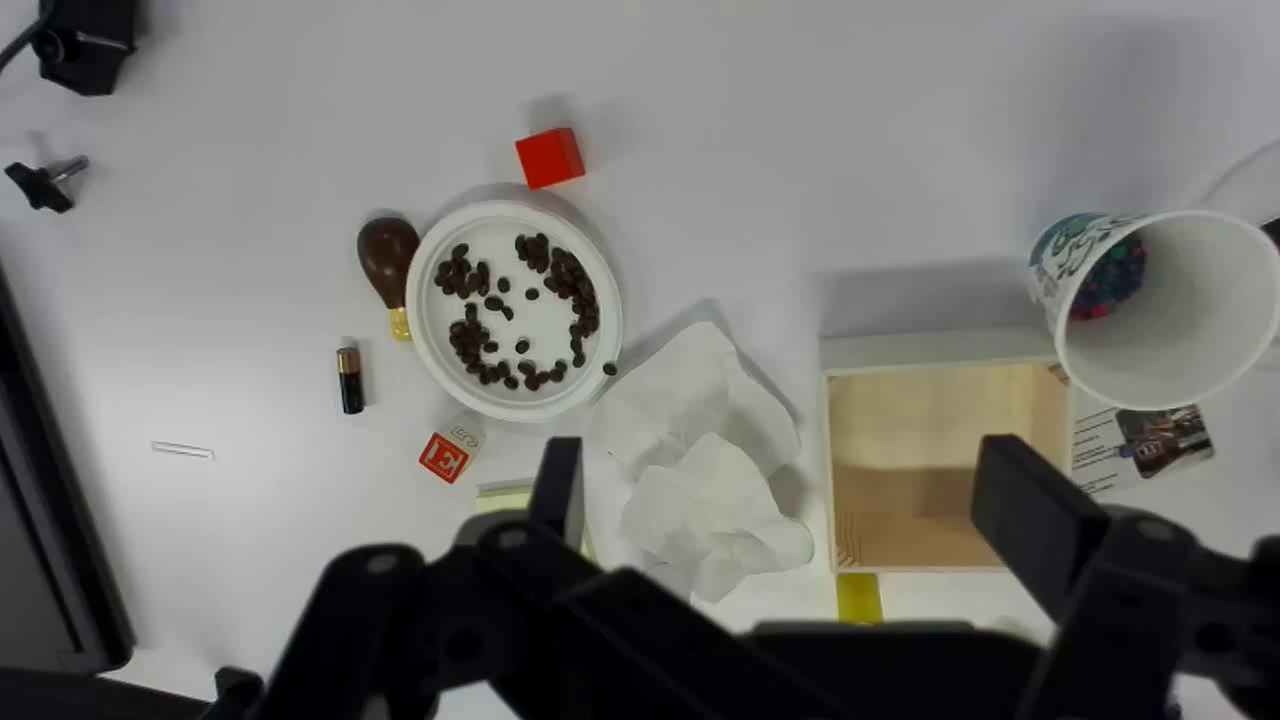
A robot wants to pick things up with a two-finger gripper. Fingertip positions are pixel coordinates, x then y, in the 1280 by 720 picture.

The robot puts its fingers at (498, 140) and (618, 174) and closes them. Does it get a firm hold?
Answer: Yes

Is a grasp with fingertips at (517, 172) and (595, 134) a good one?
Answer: Yes

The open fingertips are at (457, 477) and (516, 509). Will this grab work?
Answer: No

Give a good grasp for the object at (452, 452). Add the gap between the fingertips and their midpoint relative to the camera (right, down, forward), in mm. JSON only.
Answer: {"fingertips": [[429, 422], [489, 463]], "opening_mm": 52, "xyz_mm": [-133, 57, 526]}

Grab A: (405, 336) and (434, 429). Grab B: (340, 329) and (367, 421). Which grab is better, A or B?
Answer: B

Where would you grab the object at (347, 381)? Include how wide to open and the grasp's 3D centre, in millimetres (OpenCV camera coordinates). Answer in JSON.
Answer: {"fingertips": [[326, 378], [390, 372]], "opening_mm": 53, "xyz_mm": [-206, 8, 529]}

